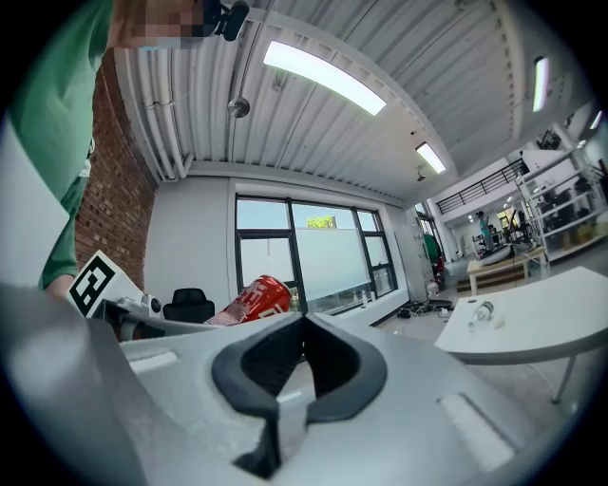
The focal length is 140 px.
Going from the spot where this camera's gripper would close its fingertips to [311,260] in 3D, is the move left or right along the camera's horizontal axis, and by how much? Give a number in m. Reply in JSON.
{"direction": "right", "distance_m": 0.110}

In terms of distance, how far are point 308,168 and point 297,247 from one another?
1.354 m

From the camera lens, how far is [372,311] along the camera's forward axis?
7.498ft

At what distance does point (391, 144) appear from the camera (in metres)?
1.831

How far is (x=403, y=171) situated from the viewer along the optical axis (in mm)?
2530

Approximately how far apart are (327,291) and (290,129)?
2.476m

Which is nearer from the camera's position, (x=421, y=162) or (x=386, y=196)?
(x=421, y=162)

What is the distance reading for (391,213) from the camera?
3545 mm

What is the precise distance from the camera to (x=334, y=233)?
2.841m

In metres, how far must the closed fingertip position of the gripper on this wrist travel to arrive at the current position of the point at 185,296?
1.579

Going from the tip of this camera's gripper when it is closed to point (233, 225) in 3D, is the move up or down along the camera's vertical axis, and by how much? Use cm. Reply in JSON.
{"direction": "up", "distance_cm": 29.3}

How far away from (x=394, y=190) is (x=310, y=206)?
95.25 inches

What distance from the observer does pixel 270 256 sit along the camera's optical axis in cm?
211.7

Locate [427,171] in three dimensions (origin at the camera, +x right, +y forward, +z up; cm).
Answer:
(284.0, 250.7, 168.4)

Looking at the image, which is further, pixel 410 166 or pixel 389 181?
pixel 389 181

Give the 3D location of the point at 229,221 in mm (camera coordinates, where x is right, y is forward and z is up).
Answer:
(-976, 1722, 290)

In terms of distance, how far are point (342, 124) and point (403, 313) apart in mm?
3203

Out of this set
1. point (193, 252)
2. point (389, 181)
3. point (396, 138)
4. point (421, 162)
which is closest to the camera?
point (193, 252)

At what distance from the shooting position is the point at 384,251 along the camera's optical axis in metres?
3.359

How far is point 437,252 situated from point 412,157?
124.04 inches

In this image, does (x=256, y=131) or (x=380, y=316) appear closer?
(x=256, y=131)

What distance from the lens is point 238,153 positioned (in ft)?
5.633

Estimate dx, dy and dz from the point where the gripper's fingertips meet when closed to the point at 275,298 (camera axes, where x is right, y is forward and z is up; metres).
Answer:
(-0.027, 0.051, -0.010)

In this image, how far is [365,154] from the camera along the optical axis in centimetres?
204.9

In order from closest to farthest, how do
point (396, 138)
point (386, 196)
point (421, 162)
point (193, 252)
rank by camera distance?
point (193, 252)
point (396, 138)
point (421, 162)
point (386, 196)

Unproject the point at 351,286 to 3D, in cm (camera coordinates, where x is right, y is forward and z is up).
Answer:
(90.9, 265.2, -81.8)

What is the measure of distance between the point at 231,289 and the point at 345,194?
103.86 inches
